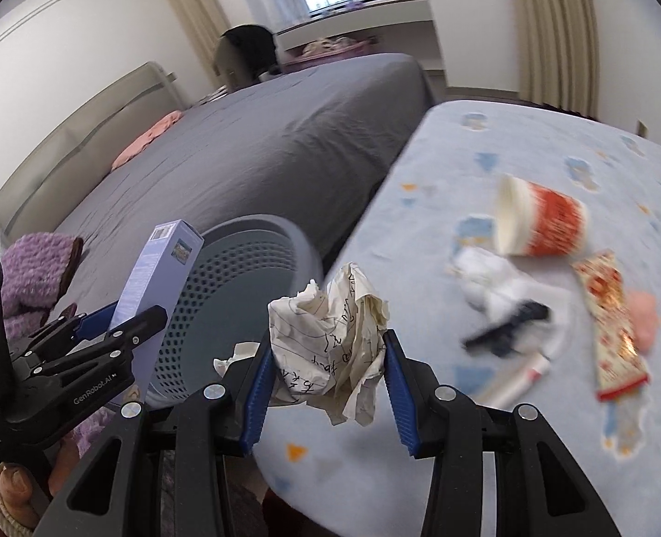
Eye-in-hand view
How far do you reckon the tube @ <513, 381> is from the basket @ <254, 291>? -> 39.4 cm
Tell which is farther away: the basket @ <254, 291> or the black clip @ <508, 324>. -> the basket
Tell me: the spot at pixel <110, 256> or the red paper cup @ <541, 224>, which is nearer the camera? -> the red paper cup @ <541, 224>
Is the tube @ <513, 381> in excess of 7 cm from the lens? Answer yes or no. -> yes
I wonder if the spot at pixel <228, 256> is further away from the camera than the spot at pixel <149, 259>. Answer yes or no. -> yes
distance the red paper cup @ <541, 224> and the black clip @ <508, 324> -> 8.5 cm
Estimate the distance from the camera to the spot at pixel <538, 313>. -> 15.9 cm
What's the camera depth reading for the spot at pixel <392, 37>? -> 182.6 cm
